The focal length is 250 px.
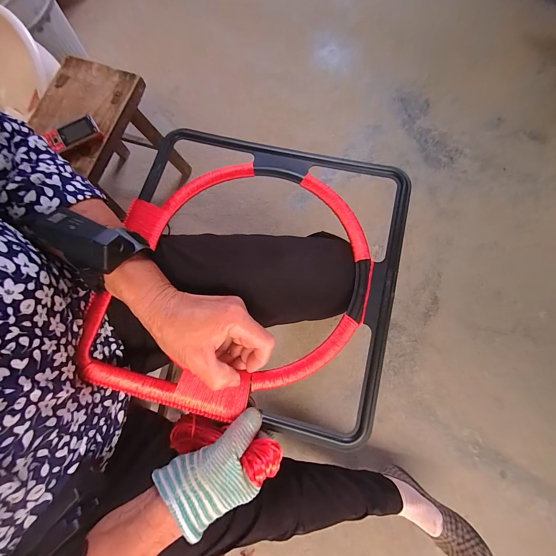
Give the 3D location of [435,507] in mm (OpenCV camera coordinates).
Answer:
(361, 527, 579)

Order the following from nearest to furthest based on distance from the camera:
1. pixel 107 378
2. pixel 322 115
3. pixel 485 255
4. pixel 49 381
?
pixel 49 381, pixel 107 378, pixel 485 255, pixel 322 115

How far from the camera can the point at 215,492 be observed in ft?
0.74

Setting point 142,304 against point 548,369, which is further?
point 548,369

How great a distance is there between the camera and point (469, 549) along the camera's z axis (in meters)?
0.52

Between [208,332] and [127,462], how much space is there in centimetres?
22.8

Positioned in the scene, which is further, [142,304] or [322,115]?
[322,115]

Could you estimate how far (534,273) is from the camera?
2.870 feet

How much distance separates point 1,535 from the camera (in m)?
0.20

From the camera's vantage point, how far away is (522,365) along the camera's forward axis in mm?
781

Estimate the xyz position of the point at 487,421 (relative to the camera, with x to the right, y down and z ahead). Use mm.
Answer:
(615, 420, 739)

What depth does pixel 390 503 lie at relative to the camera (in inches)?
22.66

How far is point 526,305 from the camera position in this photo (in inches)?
33.01

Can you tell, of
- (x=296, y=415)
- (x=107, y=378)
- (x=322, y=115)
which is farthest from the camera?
(x=322, y=115)

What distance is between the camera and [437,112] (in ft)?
3.06

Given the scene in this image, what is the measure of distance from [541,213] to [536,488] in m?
0.86

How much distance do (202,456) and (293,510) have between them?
343 mm

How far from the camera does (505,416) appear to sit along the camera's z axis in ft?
2.48

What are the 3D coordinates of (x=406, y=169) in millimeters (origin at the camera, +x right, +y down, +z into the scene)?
(469, -394, 921)

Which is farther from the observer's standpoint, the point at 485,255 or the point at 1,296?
the point at 485,255

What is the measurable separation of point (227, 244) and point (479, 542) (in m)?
0.79

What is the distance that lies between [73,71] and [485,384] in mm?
1404

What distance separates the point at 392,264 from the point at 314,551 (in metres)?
0.84
